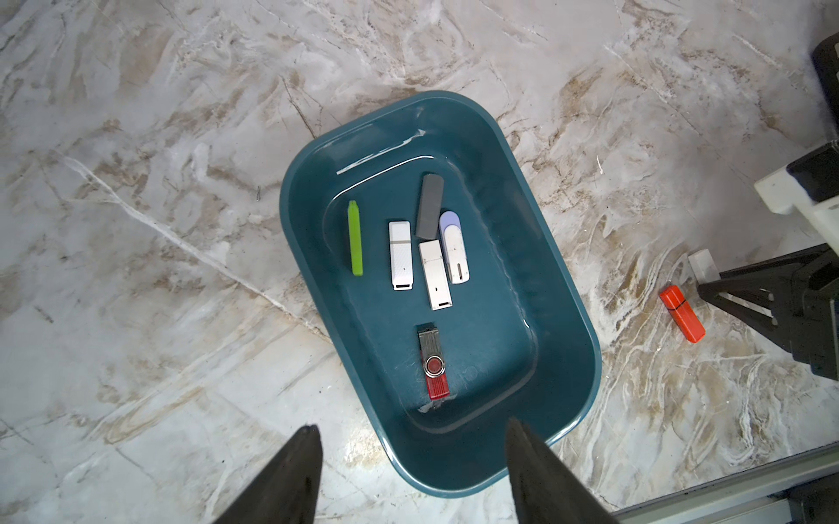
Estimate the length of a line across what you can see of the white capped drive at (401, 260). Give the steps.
Real span ≈ 5.5 cm
Opposite edges: (399, 221), (403, 289)
Apparent span = √((403 - 399)² + (289 - 221)²) = 68 px
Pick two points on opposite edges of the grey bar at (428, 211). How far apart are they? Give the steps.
Real span ≈ 5.6 cm
Opposite edges: (425, 240), (434, 173)
Apparent span = √((434 - 425)² + (240 - 173)²) = 68 px
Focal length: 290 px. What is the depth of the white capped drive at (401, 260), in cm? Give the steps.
Distance from the camera = focal length · real span / apparent span = 290 · 5.5 / 68 = 23.5 cm
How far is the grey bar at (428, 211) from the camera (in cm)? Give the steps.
Distance from the camera = focal length · real span / apparent span = 290 · 5.6 / 68 = 23.9 cm
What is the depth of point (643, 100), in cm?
30.1
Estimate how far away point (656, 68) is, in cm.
30.6
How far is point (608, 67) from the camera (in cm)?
29.8
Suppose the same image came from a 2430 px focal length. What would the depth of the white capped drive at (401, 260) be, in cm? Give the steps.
Distance from the camera = focal length · real span / apparent span = 2430 · 5.5 / 68 = 196.5 cm
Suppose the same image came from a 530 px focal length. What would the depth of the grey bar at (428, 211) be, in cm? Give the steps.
Distance from the camera = focal length · real span / apparent span = 530 · 5.6 / 68 = 43.6 cm
